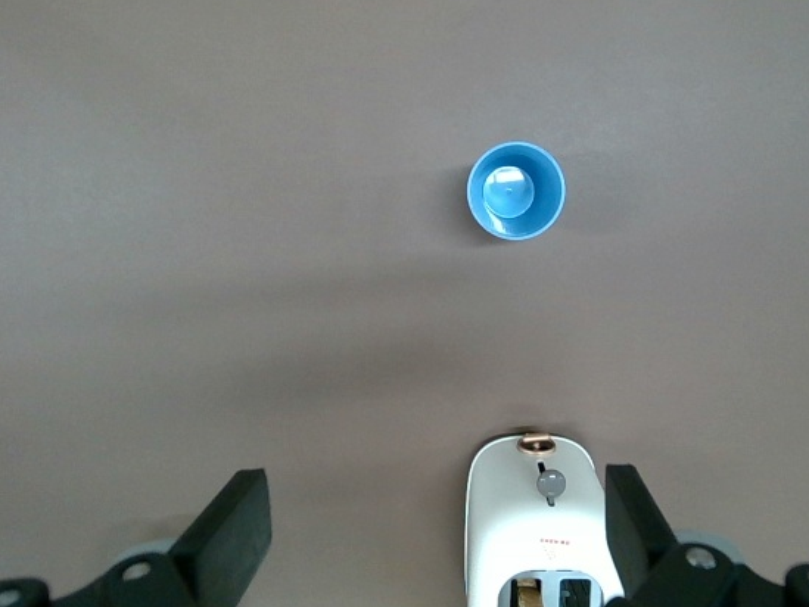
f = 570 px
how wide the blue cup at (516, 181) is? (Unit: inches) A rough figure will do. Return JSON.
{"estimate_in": 4}
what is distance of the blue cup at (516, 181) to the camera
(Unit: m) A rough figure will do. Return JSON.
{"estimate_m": 0.58}
